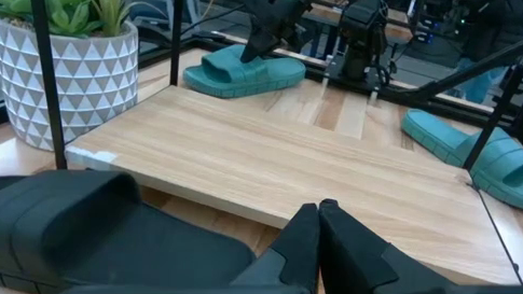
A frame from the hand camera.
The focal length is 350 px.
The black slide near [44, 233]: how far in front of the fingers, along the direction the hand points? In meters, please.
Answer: 0.084 m
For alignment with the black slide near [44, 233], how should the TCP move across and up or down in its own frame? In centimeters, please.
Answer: 15.5 cm to the left / 5.9 cm down
